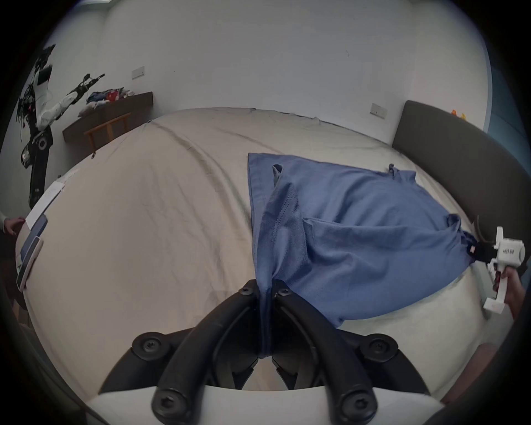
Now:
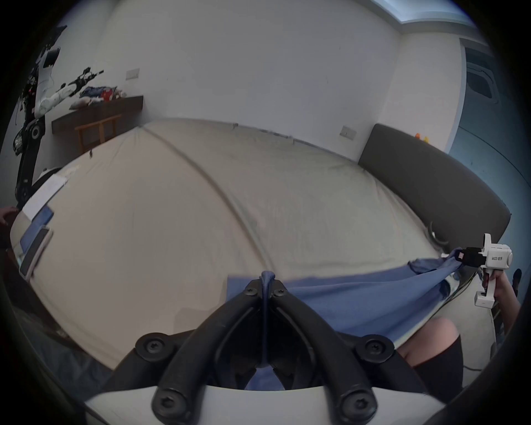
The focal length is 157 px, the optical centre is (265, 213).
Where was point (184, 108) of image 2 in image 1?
[196, 98]
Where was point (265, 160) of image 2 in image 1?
[285, 140]
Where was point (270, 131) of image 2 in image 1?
[292, 113]
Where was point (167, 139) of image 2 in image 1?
[171, 129]
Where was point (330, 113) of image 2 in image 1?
[357, 90]
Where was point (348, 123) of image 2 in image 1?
[377, 101]
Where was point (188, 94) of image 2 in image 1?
[198, 84]
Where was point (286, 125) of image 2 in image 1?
[309, 105]
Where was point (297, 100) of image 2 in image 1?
[318, 77]
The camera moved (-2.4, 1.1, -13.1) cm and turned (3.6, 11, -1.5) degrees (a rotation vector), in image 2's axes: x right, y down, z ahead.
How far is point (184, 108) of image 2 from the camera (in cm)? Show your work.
In image 1: (196, 98)
Lens distortion: too large to triangulate
Estimated depth ≈ 106.6 cm
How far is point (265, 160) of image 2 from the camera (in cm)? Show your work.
In image 1: (285, 140)
Lens distortion: too large to triangulate
Estimated depth ≈ 65.4 cm
